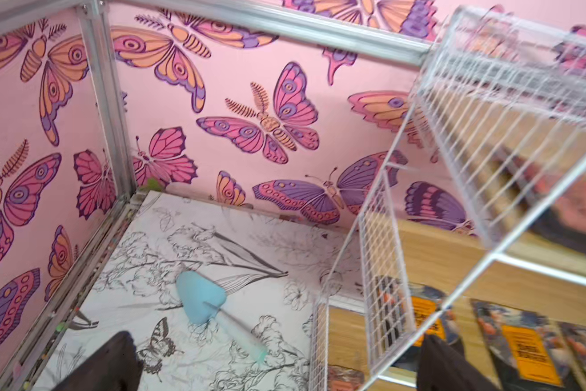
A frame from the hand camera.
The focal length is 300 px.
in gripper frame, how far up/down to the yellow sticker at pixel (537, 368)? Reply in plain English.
The up/down move of the end effector in its own frame that lines it up with the yellow sticker at pixel (537, 368) is 18 cm down.

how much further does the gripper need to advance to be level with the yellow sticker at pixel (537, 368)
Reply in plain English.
To be level with the yellow sticker at pixel (537, 368), the gripper must still advance 11 cm.

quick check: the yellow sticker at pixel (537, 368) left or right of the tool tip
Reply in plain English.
From the hand's current position, the yellow sticker at pixel (537, 368) is to the right.

